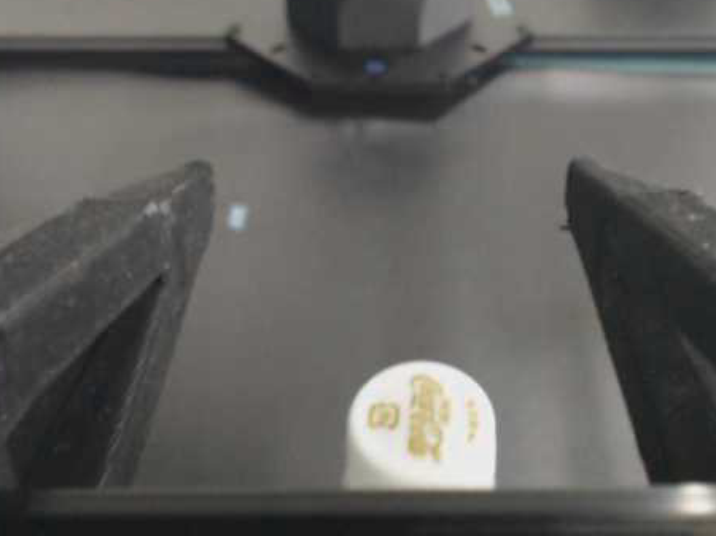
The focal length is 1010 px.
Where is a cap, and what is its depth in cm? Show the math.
Position in the image: (420, 422)
Endpoints: (347, 423), (495, 426)
Size in the image = sqrt((495 - 347)^2 + (426 - 423)^2) = 148 px
Actual size ≈ 2.6 cm
Depth = focal length * actual size / size in the image = 1010 * 2.6 / 148 = 17.7 cm
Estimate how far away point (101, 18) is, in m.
0.646
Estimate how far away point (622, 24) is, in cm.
66.2
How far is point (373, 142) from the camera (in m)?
0.557
